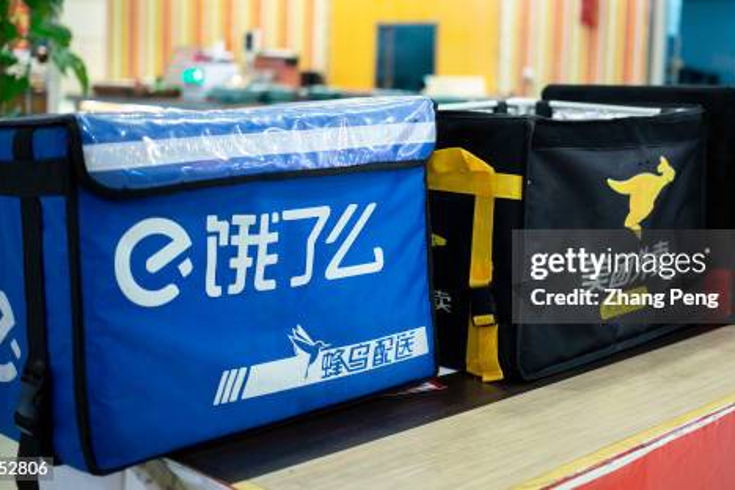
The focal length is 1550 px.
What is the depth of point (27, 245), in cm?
183.2
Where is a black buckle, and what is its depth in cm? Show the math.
Location: (32, 399)
Edges: (29, 435), (36, 362)
Size in the image = √((36 − 29)² + (435 − 362)²) = 73 px
Actual size ≈ 8.7 cm
Depth = focal length × actual size ÷ size in the image = 1550 × 8.7 ÷ 73 = 184.7 cm
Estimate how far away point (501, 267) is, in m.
2.18
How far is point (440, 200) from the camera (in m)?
2.23
